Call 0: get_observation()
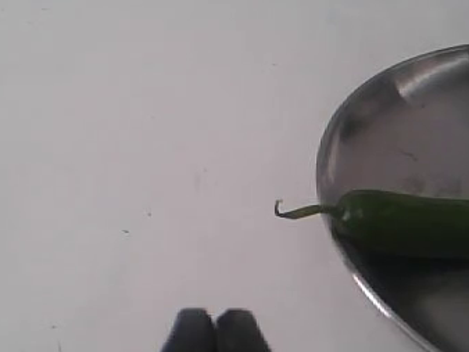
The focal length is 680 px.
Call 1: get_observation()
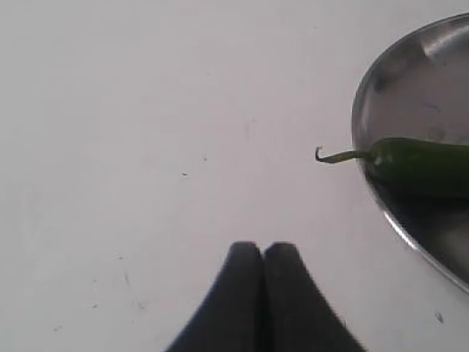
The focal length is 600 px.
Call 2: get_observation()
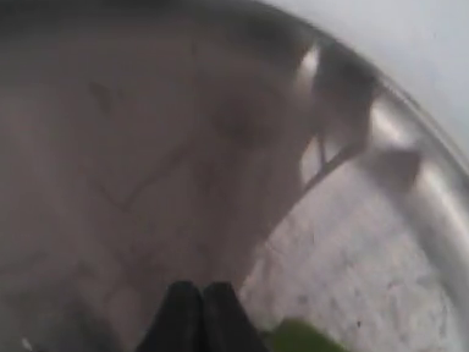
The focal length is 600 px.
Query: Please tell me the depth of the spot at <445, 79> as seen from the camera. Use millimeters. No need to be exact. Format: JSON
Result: {"estimate_mm": 261}
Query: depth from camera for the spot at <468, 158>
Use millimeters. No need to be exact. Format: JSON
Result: {"estimate_mm": 242}
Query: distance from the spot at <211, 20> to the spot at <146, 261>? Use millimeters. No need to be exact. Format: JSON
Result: {"estimate_mm": 82}
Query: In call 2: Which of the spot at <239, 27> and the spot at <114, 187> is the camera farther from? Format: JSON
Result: {"estimate": "spot at <239, 27>"}
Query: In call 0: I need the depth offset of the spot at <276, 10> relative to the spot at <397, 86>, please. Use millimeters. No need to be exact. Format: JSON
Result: {"estimate_mm": 99}
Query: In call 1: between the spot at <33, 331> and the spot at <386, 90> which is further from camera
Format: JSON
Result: {"estimate": "spot at <386, 90>"}
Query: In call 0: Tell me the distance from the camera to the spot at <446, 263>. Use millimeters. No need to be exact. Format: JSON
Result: {"estimate_mm": 296}
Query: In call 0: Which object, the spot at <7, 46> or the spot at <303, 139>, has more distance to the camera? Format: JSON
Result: {"estimate": "spot at <7, 46>"}
